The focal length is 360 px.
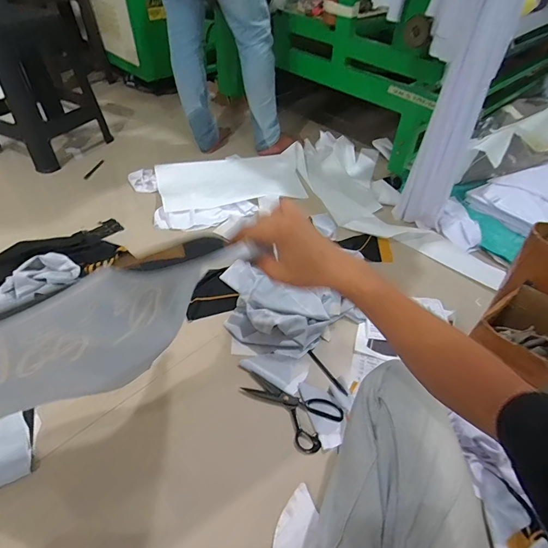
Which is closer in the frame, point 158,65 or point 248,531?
point 248,531

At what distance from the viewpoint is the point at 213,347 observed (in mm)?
890

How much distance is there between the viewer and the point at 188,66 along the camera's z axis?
1403mm

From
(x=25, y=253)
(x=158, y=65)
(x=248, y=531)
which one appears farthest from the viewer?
(x=158, y=65)

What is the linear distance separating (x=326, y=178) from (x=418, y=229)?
415mm

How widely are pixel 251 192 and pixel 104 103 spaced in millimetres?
1523

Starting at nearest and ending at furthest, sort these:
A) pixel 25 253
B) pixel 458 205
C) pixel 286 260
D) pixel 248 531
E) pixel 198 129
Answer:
pixel 286 260
pixel 248 531
pixel 25 253
pixel 458 205
pixel 198 129

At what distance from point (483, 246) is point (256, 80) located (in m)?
1.022

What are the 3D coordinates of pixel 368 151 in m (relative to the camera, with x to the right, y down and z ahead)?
(0.433, -0.563, 1.672)

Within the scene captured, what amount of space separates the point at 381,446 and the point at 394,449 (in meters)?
0.019

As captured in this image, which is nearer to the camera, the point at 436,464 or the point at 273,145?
the point at 436,464

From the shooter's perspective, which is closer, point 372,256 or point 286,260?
point 286,260

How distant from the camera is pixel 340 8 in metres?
1.318

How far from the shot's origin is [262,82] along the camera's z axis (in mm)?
1414

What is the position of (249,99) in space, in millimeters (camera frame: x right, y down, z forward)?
(-97, -698, 1458)

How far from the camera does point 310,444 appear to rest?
2.416 ft

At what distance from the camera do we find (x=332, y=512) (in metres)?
0.569

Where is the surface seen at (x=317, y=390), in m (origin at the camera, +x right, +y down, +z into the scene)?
(0.098, 0.261, 0.816)

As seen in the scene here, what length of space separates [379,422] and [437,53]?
113.0 centimetres

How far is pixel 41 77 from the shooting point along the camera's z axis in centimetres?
160.4

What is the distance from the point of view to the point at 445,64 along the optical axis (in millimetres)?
1143

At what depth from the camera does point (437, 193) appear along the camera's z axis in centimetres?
123.9

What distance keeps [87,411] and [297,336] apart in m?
0.483
